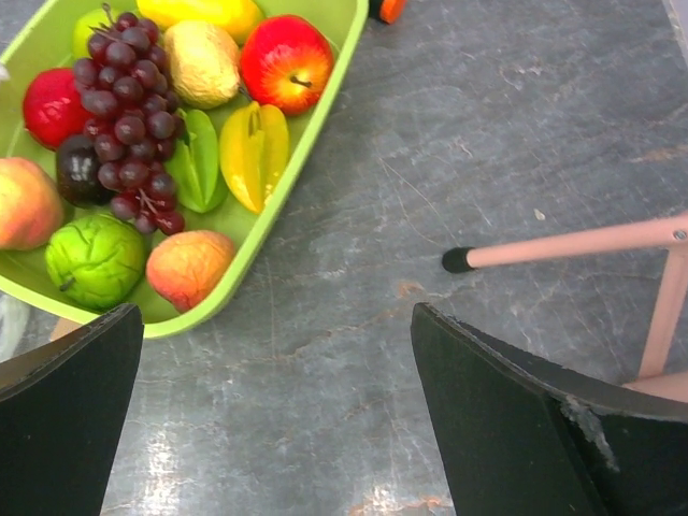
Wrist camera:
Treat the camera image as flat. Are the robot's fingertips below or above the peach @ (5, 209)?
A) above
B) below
B
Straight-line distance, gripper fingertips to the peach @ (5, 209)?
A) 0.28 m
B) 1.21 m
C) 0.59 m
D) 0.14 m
A
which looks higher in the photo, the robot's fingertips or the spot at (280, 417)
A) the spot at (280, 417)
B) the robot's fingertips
B
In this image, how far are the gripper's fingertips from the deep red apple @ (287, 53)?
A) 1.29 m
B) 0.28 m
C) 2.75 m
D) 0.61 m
B
